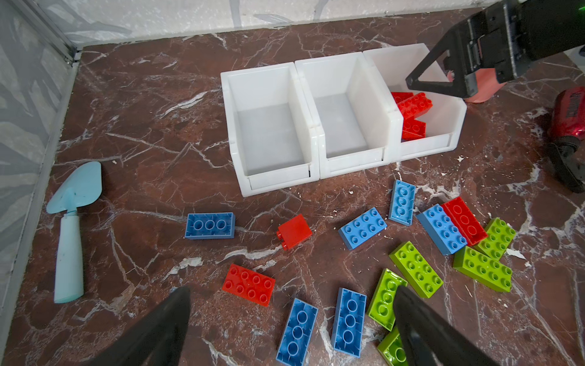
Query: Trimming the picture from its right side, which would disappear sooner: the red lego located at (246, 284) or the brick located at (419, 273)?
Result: the brick
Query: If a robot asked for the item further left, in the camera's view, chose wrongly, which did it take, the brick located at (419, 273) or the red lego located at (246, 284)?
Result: the brick
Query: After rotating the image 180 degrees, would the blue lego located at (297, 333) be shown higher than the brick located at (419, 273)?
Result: yes
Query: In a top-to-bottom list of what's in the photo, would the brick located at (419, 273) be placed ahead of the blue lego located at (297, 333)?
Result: yes
